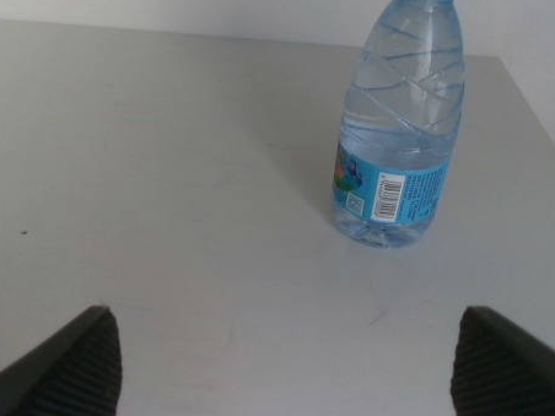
Do we move right or left to line up with the bottle at 404,95?
(A) left
(B) right
B
For pointing straight at the bottle at 404,95, is the needed shift up or down in the camera frame?
(A) down
(B) up
B
The bottle at 404,95 — how far ahead of the fingertips along the approach axis?
(A) 9.5 centimeters
(B) 17.9 centimeters
B
